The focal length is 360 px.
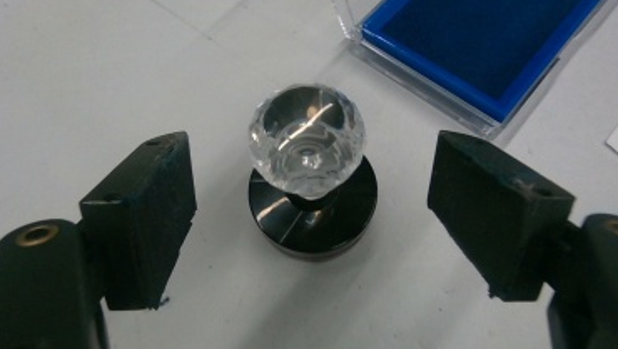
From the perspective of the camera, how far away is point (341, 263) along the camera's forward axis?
6.23 inches

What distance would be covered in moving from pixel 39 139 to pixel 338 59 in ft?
0.548

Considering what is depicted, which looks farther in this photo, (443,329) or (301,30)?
(301,30)

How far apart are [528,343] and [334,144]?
11.6 centimetres

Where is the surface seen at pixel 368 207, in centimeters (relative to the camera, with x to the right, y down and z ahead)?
(2.4, 1.3, 14.7)

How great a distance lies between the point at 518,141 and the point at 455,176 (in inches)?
3.89

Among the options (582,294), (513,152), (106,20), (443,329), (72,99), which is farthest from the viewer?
(106,20)

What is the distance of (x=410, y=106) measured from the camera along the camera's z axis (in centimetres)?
18.6

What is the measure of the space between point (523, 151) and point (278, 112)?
13.1 centimetres

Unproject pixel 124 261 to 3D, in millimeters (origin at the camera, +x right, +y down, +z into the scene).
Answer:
(-38, 18, 73)

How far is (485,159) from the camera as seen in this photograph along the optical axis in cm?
9.2

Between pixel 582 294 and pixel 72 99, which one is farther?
pixel 72 99

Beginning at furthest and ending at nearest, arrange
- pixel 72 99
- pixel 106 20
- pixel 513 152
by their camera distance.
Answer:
1. pixel 106 20
2. pixel 72 99
3. pixel 513 152

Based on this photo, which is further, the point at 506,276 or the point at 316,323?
the point at 316,323

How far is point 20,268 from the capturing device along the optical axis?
6.0 centimetres

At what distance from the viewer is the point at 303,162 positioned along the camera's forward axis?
106mm

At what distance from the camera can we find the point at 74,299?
0.179ft

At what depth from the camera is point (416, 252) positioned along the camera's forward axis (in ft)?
0.520

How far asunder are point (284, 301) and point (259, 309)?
0.037ft

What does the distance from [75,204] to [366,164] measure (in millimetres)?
142

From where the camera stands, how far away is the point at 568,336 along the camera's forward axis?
67mm

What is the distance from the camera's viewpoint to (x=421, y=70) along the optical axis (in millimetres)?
177

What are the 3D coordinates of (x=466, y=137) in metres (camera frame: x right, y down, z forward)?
(0.045, -0.010, 0.105)
